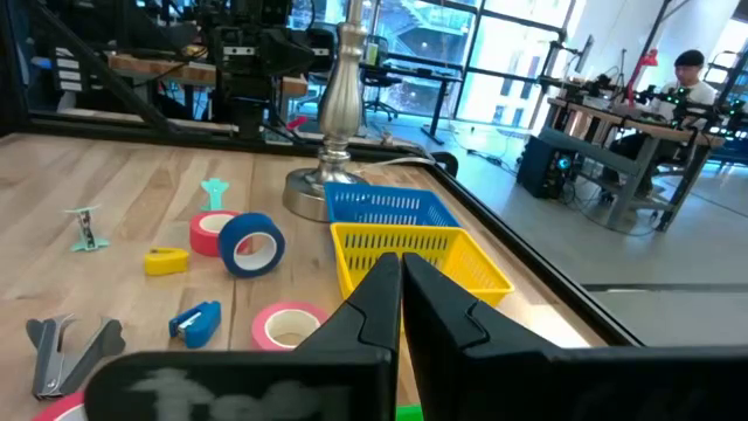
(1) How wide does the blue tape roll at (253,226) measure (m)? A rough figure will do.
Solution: About 0.06 m.
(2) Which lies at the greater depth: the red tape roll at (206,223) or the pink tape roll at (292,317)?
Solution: Looks like the red tape roll.
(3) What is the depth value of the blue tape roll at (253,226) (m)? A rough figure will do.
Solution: I'd say 0.36 m.
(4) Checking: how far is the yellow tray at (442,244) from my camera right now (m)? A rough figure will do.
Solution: Estimated at 0.43 m.
